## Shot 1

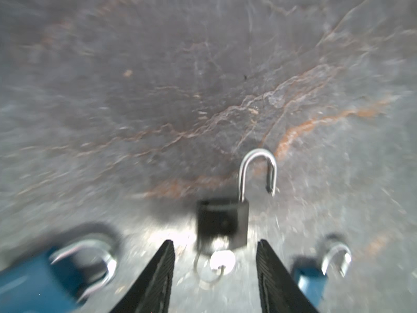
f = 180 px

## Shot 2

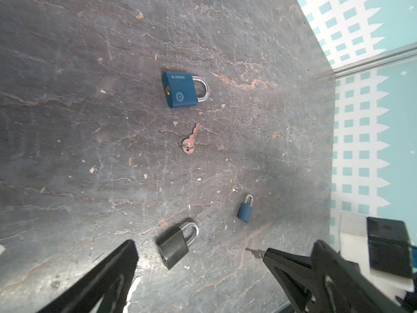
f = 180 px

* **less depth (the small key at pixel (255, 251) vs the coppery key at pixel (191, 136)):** coppery key
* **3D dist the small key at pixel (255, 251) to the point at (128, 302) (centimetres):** 21.2
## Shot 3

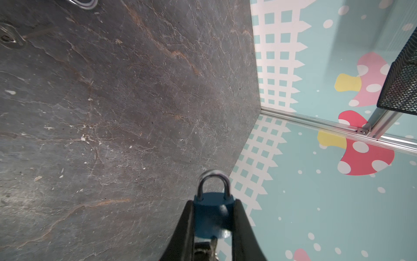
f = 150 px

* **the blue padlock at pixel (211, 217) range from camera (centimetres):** 8.6
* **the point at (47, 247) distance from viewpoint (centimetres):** 18.6
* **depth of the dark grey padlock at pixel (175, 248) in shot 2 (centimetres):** 20.5
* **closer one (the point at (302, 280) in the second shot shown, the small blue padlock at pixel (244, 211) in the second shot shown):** point at (302, 280) in the second shot shown
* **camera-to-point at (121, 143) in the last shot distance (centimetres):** 22.7
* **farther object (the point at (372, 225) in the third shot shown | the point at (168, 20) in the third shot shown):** point at (372, 225) in the third shot shown
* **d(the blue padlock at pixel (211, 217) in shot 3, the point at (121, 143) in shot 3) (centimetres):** 20.1
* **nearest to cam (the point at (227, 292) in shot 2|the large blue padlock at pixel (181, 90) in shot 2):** large blue padlock at pixel (181, 90) in shot 2
